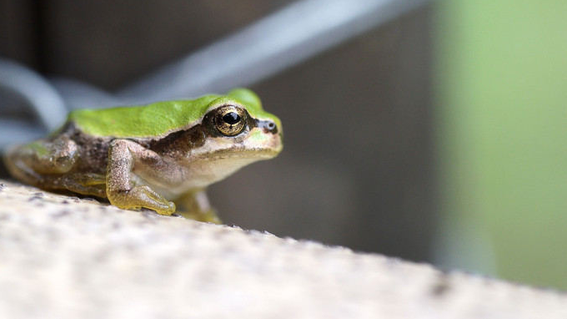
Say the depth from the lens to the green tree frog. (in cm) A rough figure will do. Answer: 14
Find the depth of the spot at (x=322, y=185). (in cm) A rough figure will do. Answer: 18
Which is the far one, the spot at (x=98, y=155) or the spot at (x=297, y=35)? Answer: spot at (x=297, y=35)
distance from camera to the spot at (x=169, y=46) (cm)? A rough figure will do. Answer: 16
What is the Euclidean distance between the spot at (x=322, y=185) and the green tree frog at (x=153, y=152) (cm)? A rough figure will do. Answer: 5
